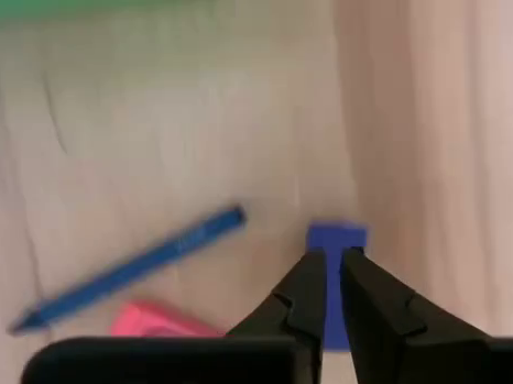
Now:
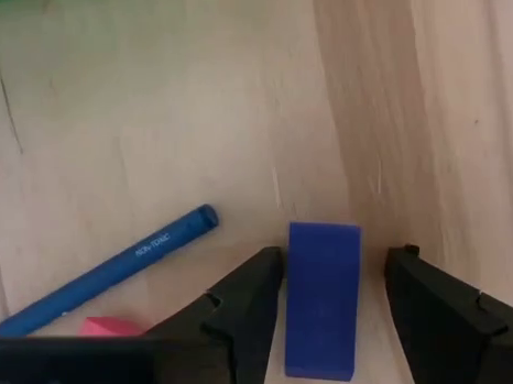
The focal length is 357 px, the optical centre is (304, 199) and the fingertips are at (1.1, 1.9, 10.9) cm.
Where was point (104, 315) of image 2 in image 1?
[136, 298]
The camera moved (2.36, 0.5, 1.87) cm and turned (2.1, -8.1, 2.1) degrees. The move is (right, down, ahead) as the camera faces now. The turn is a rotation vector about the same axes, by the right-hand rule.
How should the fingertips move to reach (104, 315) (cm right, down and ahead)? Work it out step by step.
In image 1: (136, 298)
Lens distortion: small
With the camera's turn undone = (136, 298) rotated by (-2.1, 8.1, -2.1) degrees = (196, 312)
Disparity in x = 196 - 104 = 92 px
Pixels from centre = 196 - 304 = -108 px
Depth = (focal length * move right - pixels from centre * move ahead) / disparity = (357 * 2.36 - (-108) * 1.87) / 92 = (842.52 - (-201.96)) / 92 = 1044.48 / 92 = 11.4 cm
Right of the camera = (x - centre x) * depth / focal length = (104 - 304) * 11.4 / 357 = -6.4 cm
Down from the camera = (y - centre y) * depth / focal length = (315 - 199) * 11.4 / 357 = 3.7 cm
From the fingertips = (right, down, depth) - fingertips = (-6.4, 3.7, 11.4) - (1.1, 1.9, 10.9) = (-7.5, 1.8, 0.5) cm
Between the fingers? no
